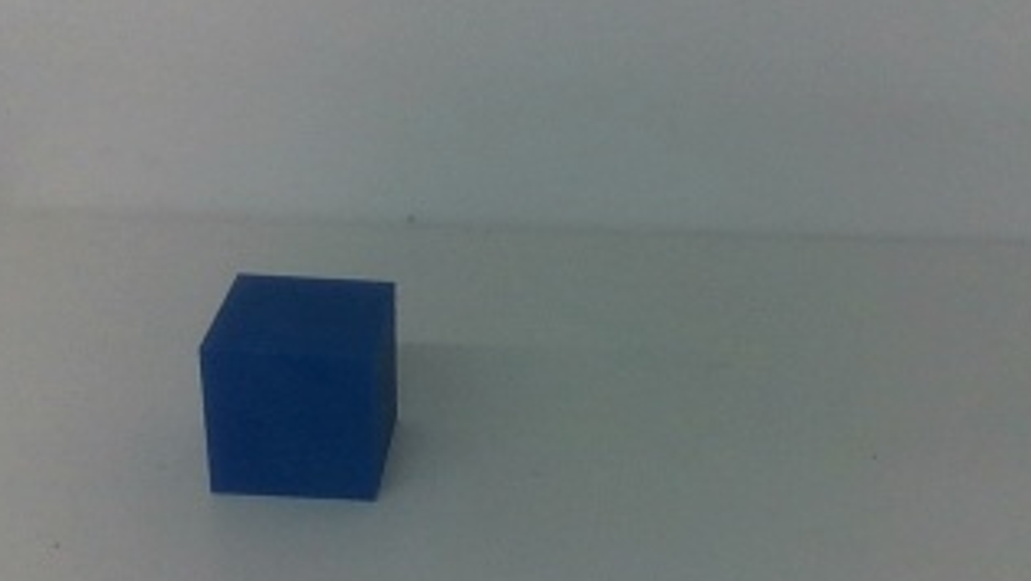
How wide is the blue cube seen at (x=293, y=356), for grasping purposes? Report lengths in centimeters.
5.6 centimeters
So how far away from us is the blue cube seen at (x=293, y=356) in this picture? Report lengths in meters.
0.430 meters
